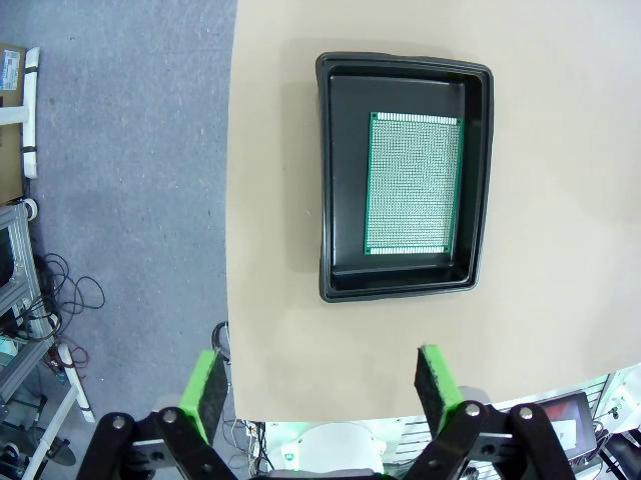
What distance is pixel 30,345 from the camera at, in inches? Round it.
41 inches
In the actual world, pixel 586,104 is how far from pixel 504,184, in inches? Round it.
5 inches
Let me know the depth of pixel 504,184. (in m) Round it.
0.30 meters
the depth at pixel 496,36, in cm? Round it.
25 centimeters
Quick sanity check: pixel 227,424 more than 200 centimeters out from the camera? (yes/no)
no
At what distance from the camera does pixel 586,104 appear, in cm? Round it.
28 centimeters
